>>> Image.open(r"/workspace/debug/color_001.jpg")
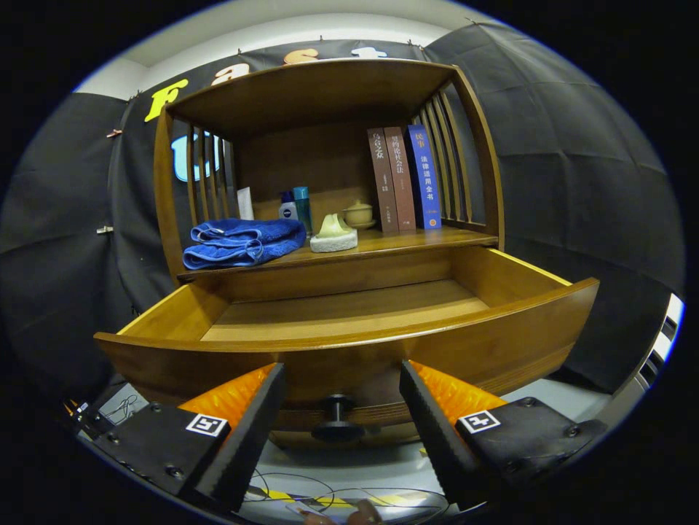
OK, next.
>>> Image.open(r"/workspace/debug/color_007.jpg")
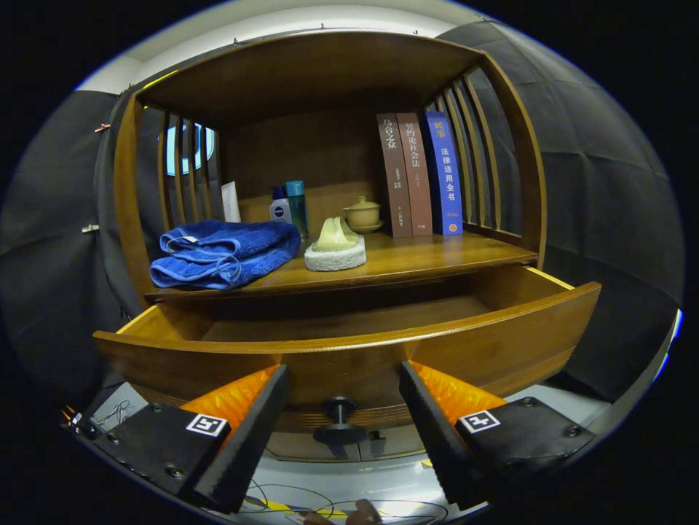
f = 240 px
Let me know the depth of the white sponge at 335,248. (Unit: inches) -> About 10.5 inches from the camera.
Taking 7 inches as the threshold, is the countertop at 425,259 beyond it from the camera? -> Yes
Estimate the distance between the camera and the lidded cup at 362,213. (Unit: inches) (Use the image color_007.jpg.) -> Depth: 18.3 inches.
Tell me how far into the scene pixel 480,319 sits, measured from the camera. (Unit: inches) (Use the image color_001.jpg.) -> Roughly 5.4 inches from the viewpoint.
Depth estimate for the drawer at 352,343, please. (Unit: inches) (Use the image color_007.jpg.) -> Approximately 5.3 inches.
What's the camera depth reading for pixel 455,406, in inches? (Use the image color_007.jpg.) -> Roughly 3.1 inches from the viewpoint.
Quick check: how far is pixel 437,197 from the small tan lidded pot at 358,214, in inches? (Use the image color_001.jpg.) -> Roughly 7.5 inches in a straight line.
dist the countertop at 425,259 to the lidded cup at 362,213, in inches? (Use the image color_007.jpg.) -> Somewhere around 9.0 inches.
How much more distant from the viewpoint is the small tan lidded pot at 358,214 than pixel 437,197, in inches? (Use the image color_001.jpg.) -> It's 3.5 inches deeper.
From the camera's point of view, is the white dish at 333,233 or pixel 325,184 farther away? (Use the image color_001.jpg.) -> The more distant is pixel 325,184.
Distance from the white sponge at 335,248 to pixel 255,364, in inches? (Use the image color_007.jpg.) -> About 6.7 inches.
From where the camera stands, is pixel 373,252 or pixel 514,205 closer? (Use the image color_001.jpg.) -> Pixel 373,252 is closer to the camera.
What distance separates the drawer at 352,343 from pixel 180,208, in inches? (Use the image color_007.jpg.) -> Just about 15.7 inches.
